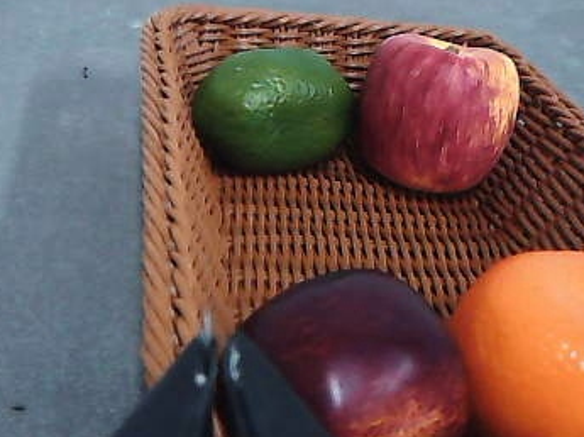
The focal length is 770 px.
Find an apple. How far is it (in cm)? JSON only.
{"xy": [439, 99], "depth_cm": 33.3}
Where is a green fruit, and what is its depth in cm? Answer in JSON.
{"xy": [275, 107], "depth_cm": 33.9}
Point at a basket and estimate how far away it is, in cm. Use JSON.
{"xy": [232, 237], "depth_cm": 32.6}
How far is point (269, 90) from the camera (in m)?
0.339
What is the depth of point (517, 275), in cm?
24.0
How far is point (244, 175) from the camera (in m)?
0.367
